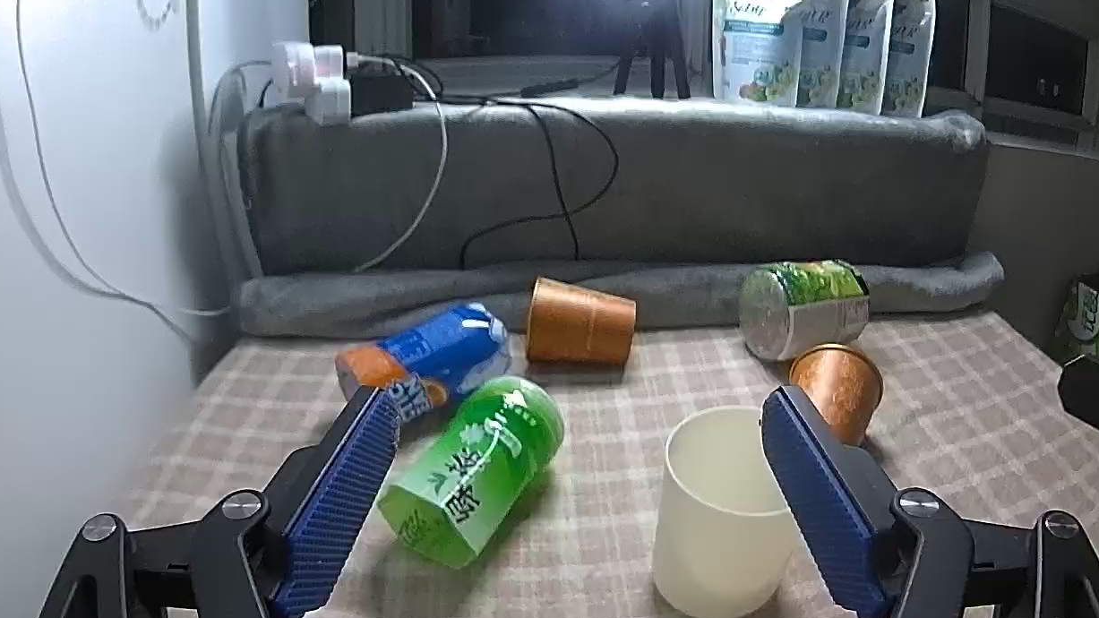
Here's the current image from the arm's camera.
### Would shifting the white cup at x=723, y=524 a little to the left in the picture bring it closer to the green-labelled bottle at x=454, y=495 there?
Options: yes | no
yes

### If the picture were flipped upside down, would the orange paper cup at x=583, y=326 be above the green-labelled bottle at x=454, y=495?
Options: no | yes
no

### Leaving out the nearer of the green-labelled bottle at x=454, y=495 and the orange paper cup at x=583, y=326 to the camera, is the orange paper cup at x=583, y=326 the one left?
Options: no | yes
yes

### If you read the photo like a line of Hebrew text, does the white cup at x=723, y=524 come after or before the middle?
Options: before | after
before

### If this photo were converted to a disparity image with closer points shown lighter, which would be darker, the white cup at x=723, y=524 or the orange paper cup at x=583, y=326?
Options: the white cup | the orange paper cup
the orange paper cup

